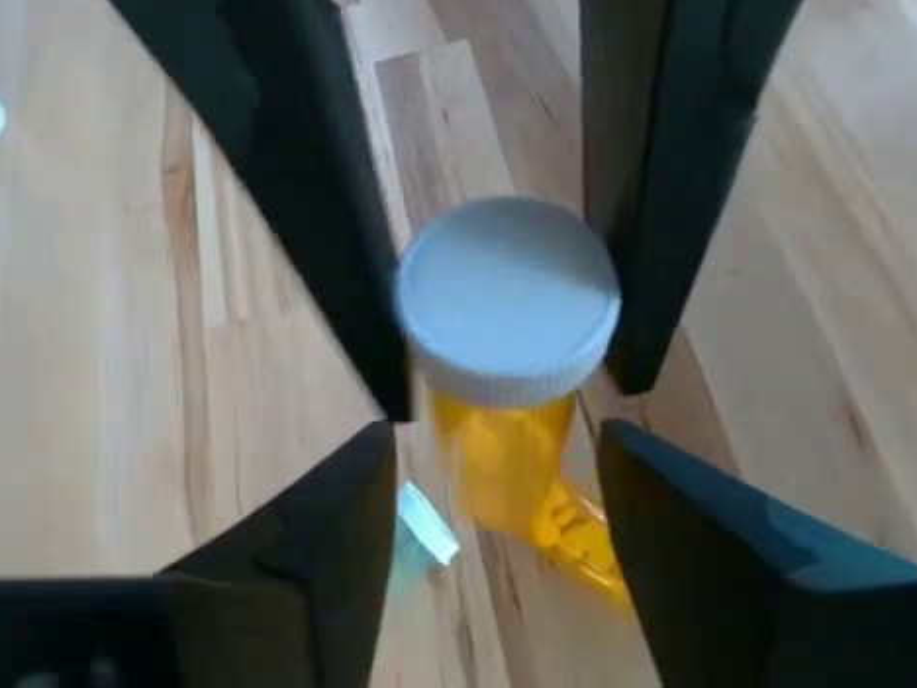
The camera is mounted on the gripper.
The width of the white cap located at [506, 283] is 3 cm.
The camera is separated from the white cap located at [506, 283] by 8 cm.
